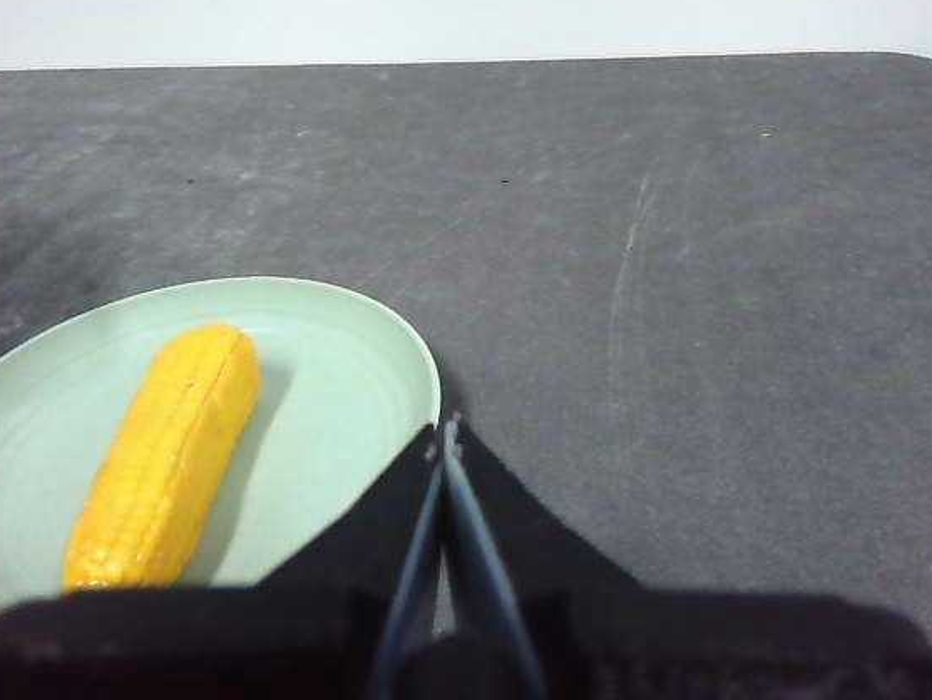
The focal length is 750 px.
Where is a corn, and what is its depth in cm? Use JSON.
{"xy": [136, 533], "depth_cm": 23.2}
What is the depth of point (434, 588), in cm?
11.3
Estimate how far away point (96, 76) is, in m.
0.786
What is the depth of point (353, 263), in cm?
43.6
